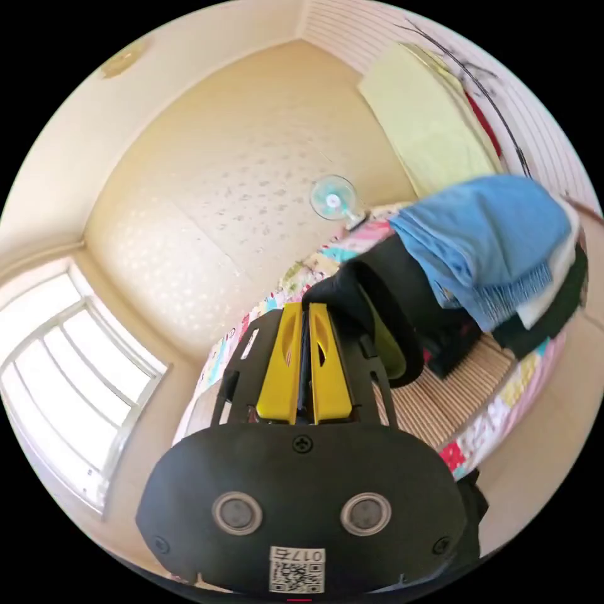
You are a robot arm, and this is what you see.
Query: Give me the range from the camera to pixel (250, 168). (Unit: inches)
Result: I'd say 47.8 in.
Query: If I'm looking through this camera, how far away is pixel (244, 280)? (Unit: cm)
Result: 157.2 cm or so.
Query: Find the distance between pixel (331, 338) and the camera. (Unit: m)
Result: Its depth is about 0.090 m.
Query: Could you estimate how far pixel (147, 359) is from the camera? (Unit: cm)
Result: Looks like 148.9 cm.
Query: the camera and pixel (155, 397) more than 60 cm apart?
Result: yes
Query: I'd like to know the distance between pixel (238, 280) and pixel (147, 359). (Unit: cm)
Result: It comes to 139.4 cm.
